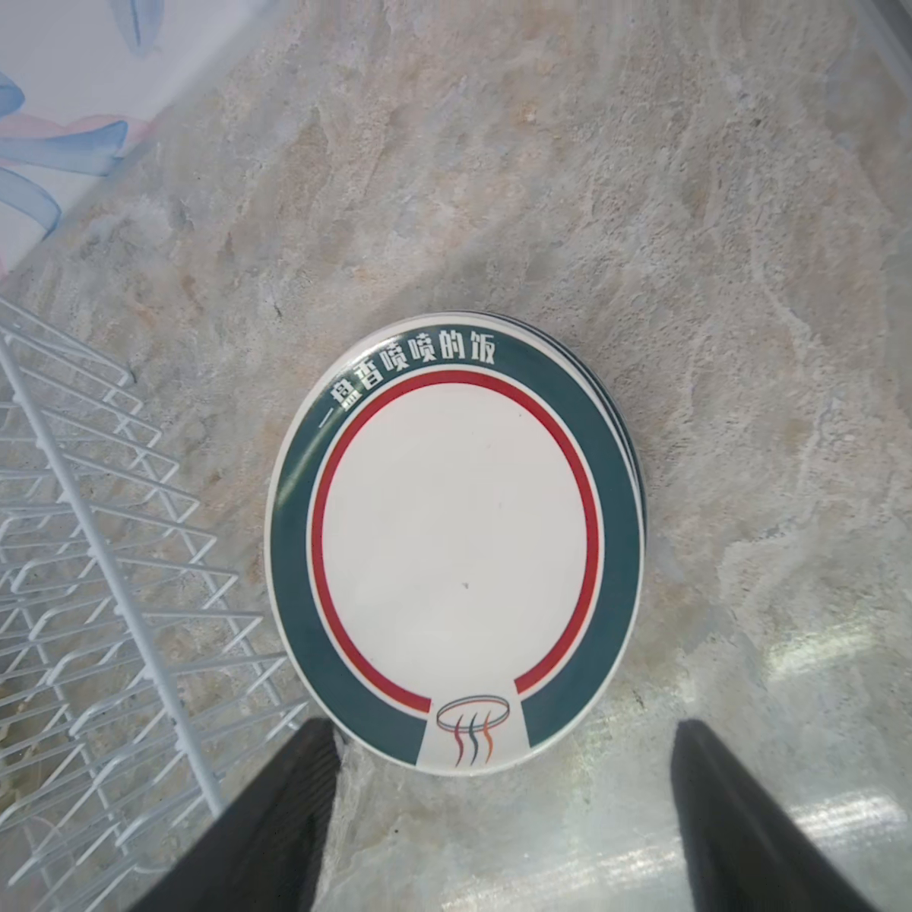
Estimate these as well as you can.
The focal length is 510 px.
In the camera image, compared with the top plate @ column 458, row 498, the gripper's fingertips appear lower.
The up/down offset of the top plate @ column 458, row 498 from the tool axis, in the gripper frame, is 4 cm down.
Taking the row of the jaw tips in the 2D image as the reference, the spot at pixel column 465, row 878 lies below it.
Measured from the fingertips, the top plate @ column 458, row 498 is 15 cm away.
